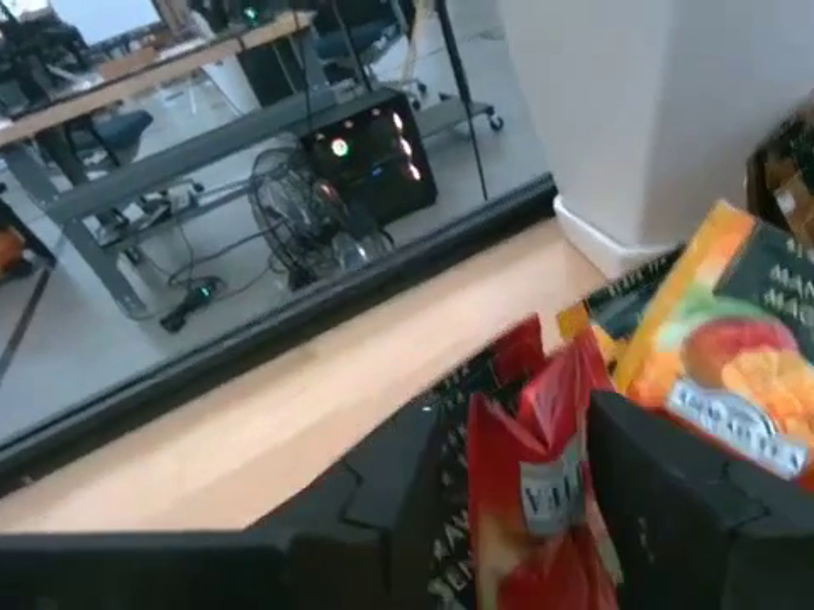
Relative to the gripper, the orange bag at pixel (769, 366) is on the right.
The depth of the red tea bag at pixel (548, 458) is 10 centimetres.
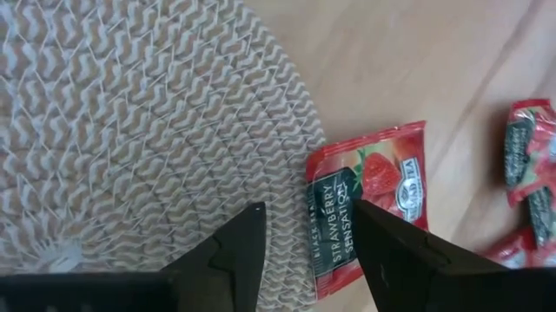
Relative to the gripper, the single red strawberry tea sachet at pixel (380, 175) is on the right.
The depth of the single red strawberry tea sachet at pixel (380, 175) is 13 centimetres.
